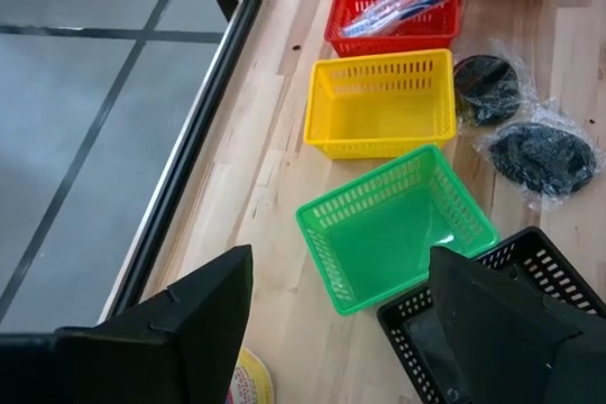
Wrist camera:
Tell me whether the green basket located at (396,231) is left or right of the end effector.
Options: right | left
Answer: right
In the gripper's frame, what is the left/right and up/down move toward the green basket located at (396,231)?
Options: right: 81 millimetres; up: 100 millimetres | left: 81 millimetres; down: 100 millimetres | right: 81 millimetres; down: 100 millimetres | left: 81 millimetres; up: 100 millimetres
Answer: right: 81 millimetres; down: 100 millimetres
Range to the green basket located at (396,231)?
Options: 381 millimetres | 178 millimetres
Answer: 381 millimetres
